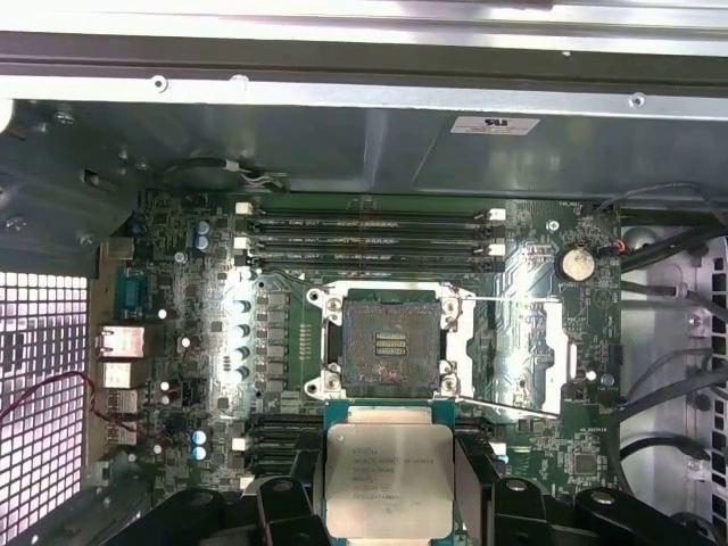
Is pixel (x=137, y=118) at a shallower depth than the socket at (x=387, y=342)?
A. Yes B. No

A

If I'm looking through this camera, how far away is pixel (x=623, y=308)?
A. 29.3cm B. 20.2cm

A

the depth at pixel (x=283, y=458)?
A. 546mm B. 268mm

B

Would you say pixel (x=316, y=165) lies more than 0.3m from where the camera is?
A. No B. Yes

A

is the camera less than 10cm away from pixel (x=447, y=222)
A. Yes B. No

B

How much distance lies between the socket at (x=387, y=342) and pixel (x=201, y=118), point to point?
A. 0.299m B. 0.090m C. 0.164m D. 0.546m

C

